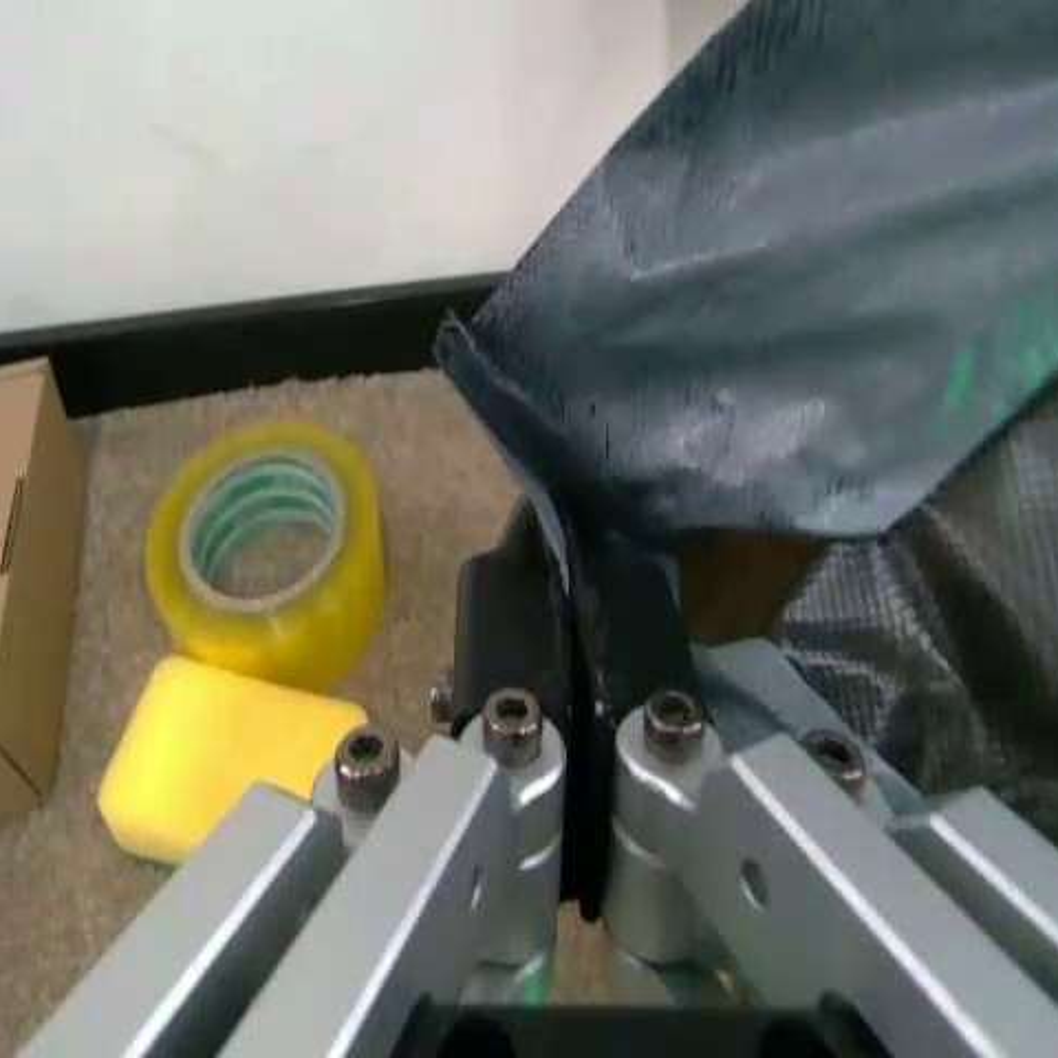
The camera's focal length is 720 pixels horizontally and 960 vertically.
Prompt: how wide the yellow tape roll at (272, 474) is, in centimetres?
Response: 12.3cm

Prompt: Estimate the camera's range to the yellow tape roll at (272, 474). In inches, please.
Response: 16.0in

